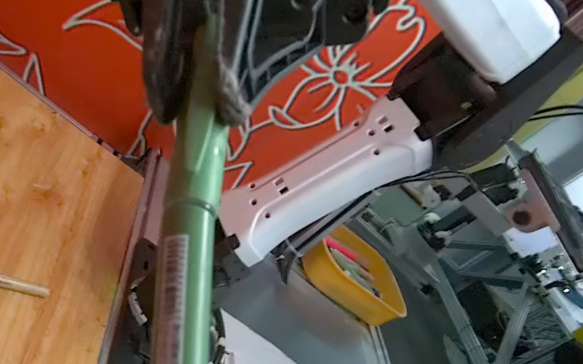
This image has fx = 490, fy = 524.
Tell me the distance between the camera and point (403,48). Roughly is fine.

Point (403,48) sits about 76cm away.

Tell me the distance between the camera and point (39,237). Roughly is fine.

Point (39,237) sits about 47cm away.

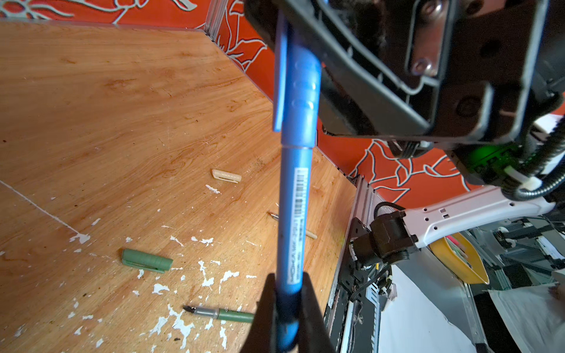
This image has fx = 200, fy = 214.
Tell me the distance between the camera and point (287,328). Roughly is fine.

Point (287,328) sits about 8cm away.

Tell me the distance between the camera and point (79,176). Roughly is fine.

Point (79,176) sits about 27cm away.

